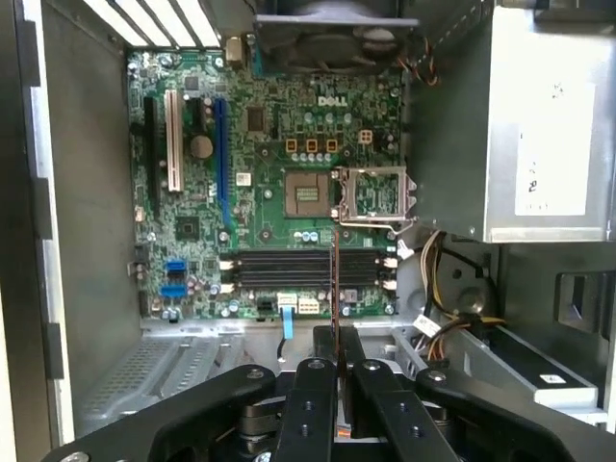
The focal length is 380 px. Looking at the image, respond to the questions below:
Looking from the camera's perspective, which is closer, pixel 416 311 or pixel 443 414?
pixel 443 414

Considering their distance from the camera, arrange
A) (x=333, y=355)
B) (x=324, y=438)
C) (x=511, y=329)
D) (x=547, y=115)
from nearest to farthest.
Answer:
(x=324, y=438) < (x=333, y=355) < (x=547, y=115) < (x=511, y=329)

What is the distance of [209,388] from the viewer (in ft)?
0.339

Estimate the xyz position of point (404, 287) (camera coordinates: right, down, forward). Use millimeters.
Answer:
(96, 52, 380)

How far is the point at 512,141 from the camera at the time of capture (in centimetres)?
21.5

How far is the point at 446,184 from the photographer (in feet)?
0.894

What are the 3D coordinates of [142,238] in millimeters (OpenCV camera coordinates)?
(-153, 2, 350)

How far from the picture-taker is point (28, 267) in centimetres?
19.5

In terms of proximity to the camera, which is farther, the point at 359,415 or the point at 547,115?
the point at 547,115

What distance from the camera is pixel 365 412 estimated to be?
0.101 m

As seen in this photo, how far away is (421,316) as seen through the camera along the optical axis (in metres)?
0.351

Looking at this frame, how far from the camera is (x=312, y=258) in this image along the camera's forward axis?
0.356m

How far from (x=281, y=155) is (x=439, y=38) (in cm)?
15.8

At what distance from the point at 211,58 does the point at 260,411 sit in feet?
1.043

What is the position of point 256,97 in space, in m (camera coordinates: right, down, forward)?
(-0.047, -0.124, 0.341)

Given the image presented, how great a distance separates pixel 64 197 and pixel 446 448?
266mm

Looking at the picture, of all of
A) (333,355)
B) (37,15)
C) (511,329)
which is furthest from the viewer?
(511,329)

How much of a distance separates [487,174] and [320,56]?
136mm

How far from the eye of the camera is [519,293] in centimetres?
34.4

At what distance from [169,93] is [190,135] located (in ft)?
0.123

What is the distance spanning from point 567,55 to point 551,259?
151 millimetres

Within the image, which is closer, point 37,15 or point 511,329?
point 37,15

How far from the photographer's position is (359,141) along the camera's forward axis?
13.60 inches
